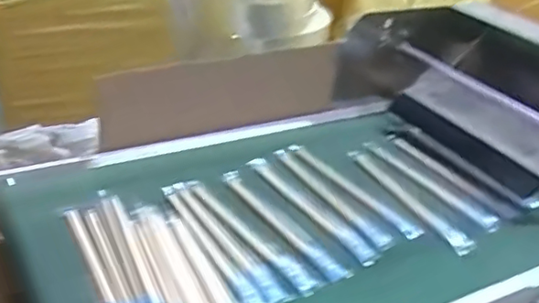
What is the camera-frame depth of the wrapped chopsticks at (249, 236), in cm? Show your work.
Opposite edges: (185, 188), (312, 290)
True size parallel to the image plane: about 19.6 cm
Size in the image = sqrt((312 - 185)^2 + (290 - 188)^2) = 163 px
Focal length: about 590 px
Depth = focal length * true size / size in the image = 590 * 19.6 / 163 = 70.9 cm
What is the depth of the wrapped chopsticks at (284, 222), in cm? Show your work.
Opposite edges: (226, 173), (340, 279)
True size parallel to the image plane: about 19.1 cm
Size in the image = sqrt((340 - 226)^2 + (279 - 173)^2) = 156 px
Depth = focal length * true size / size in the image = 590 * 19.1 / 156 = 72.2 cm
